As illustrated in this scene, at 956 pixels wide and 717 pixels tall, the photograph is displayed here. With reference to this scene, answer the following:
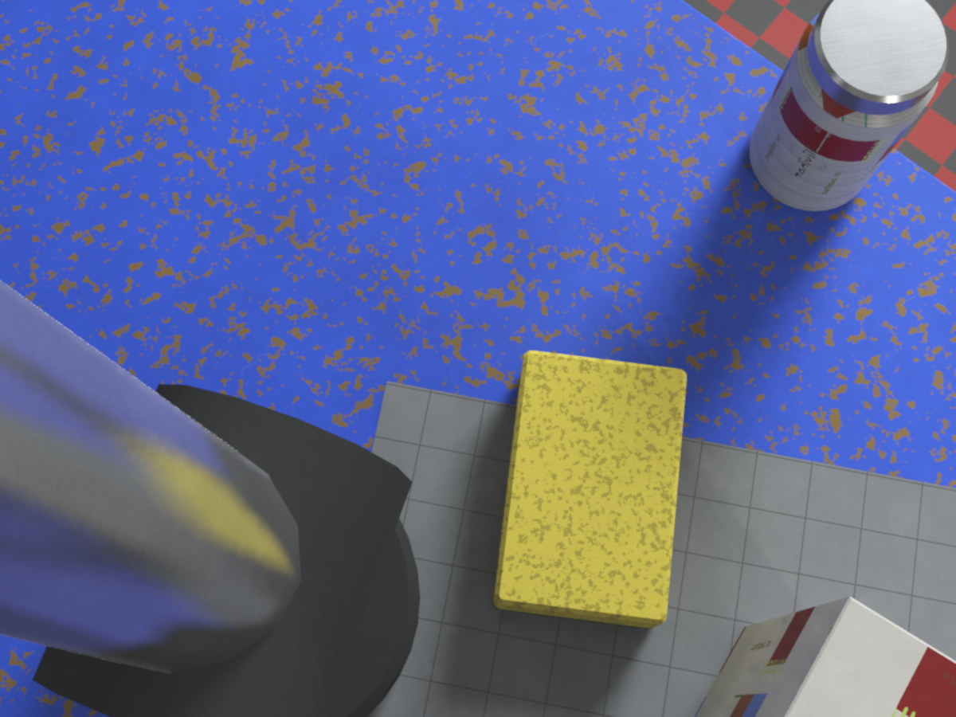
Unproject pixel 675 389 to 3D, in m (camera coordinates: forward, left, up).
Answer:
(0.567, -0.088, -0.014)

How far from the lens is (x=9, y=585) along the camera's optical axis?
0.289 metres

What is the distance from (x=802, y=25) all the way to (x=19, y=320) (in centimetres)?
157.7

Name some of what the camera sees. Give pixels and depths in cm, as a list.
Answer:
- sponge (591, 491): 55.4 cm

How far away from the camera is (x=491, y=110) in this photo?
64.1 cm

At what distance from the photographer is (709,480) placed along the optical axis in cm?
59.1

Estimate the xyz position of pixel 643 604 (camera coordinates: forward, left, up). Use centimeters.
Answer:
(54.1, -7.1, -10.5)

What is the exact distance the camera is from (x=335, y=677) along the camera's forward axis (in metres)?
0.458

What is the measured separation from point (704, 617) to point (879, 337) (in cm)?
16.2

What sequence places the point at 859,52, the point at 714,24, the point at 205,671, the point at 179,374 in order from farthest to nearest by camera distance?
the point at 714,24 → the point at 179,374 → the point at 859,52 → the point at 205,671

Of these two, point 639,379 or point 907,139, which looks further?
point 907,139

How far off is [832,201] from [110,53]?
0.369 meters

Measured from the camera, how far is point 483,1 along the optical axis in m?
0.658

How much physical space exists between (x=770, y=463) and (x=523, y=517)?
127 mm

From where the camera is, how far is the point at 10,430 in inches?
10.23

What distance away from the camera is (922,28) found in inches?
20.64

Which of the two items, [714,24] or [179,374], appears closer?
[179,374]

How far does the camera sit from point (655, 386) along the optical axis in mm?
567
